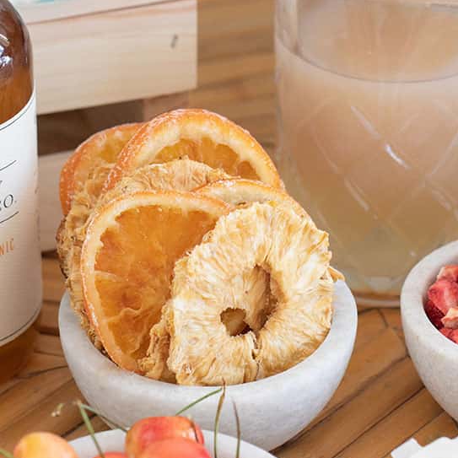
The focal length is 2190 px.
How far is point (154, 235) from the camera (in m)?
0.750
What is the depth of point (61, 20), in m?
0.837
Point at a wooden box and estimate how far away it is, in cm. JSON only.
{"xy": [112, 59], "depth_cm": 85.7}
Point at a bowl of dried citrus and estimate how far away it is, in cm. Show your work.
Pixel: (197, 279)
Edge pixels: (97, 133), (300, 428)
Size in pixels = √((300 - 97)² + (428 - 133)²) = 358 px
True size ≈ 12.2 cm
Depth = focal length · true size / size in pixels = 2190 · 12.2 / 358 = 74.6 cm
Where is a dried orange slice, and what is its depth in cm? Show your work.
Pixel: (138, 264)
Edge pixels: (102, 343), (171, 191)
Size in pixels = √((171 - 102)² + (343 - 191)²) = 167 px
True size ≈ 5.7 cm
Depth = focal length · true size / size in pixels = 2190 · 5.7 / 167 = 74.7 cm
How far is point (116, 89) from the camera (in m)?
0.865
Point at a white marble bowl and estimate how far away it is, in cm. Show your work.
Pixel: (251, 400)
Edge pixels: (77, 384), (338, 384)
Size in pixels = 338 - 77 = 261 px
True size ≈ 8.8 cm
Depth = focal length · true size / size in pixels = 2190 · 8.8 / 261 = 73.8 cm
